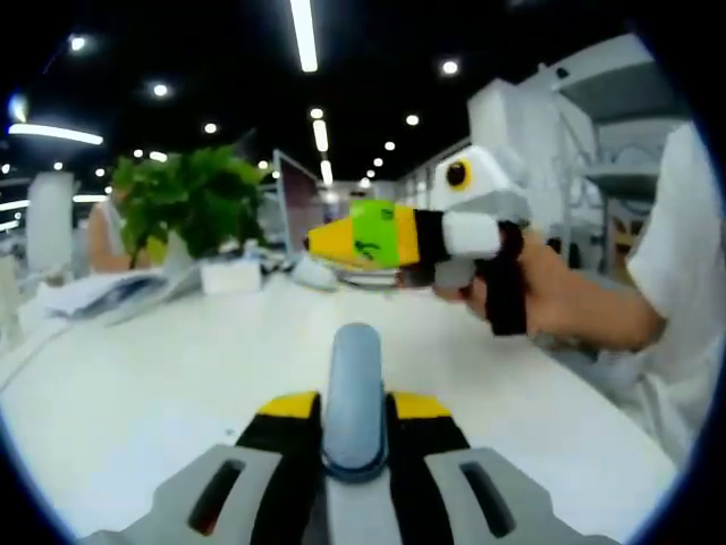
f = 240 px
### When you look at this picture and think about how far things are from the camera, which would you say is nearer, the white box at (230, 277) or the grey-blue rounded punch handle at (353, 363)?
the grey-blue rounded punch handle

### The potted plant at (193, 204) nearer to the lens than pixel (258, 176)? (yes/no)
yes

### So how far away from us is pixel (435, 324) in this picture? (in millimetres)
approximately 252 mm

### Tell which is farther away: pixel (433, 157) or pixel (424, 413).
pixel (433, 157)

